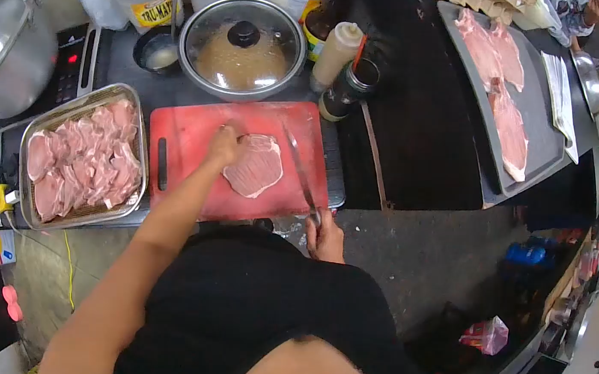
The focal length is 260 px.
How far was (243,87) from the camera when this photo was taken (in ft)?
1.542

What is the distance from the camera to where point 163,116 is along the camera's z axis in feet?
1.694

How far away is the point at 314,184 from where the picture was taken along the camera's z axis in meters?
0.579

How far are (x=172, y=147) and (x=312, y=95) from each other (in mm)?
372

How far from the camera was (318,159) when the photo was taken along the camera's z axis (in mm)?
594

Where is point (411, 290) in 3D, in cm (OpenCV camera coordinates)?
(75.5, 66.9, 151.8)

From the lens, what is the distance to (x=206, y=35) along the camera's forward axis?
1.573 ft

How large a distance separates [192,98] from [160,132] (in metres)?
0.112

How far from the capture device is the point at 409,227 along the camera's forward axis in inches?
57.68

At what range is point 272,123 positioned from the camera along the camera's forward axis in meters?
0.585

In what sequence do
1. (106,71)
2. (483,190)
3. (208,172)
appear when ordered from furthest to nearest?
(106,71)
(208,172)
(483,190)

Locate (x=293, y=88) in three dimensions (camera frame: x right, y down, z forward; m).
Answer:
(-0.012, -0.252, 0.642)

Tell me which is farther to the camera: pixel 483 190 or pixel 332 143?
pixel 332 143

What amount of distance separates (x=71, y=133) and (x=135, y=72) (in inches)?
8.59

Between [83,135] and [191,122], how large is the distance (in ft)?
0.850

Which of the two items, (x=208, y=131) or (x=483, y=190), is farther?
(x=208, y=131)

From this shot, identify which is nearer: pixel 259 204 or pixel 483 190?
pixel 483 190

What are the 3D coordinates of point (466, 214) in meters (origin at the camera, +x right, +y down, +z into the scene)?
(1.142, 0.192, 1.518)

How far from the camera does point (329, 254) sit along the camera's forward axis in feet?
1.498

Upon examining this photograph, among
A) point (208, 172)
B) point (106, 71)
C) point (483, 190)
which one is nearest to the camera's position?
point (483, 190)

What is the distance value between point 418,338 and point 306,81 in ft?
6.718

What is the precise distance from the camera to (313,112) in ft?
1.962

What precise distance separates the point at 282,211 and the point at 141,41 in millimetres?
536
